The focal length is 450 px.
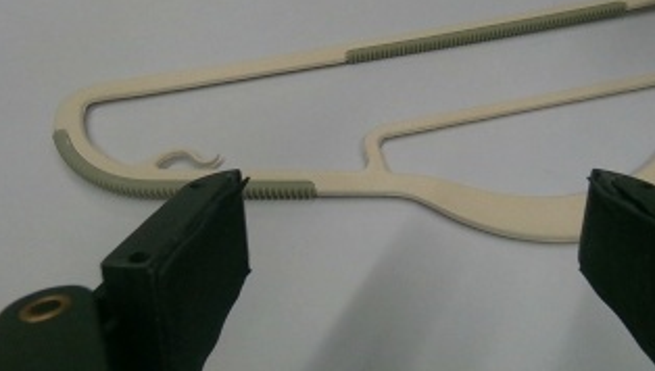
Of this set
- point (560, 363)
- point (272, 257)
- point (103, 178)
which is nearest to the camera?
point (560, 363)

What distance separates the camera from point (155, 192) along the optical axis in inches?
7.05

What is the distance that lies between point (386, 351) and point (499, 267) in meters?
0.047

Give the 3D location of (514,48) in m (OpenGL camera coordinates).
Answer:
(0.091, 0.067, -0.211)

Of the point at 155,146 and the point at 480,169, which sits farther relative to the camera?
the point at 155,146

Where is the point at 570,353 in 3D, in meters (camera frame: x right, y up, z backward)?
(0.074, -0.051, -0.133)

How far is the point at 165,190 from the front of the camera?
0.588ft

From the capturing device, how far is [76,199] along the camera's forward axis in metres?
0.186

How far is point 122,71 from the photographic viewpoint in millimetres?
228

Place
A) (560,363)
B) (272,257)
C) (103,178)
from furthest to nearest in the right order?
(103,178), (272,257), (560,363)

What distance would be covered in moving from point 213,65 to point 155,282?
17.3cm

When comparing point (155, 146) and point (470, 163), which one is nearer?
point (470, 163)

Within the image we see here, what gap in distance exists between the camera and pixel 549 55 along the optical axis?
8.14 inches

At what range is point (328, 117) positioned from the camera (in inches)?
7.76

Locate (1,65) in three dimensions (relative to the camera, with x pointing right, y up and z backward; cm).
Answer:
(-16.3, 6.0, -23.9)

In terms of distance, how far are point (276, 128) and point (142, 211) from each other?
2.44 inches

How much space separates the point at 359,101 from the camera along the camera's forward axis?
0.661ft

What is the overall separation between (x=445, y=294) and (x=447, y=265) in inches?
0.41

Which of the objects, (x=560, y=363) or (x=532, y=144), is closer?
(x=560, y=363)

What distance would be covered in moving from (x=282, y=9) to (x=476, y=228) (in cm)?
16.1

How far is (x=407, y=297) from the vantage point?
149mm

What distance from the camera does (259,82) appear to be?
21.5 cm

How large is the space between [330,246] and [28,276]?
0.106 meters
